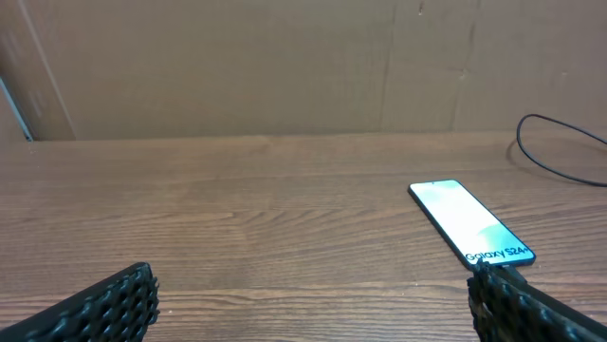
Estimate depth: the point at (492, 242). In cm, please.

33.5

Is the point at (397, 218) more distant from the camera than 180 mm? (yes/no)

yes

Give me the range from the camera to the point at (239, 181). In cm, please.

46.8

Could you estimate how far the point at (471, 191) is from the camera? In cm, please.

43.8

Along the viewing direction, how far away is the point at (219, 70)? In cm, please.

57.5

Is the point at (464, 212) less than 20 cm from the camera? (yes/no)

no

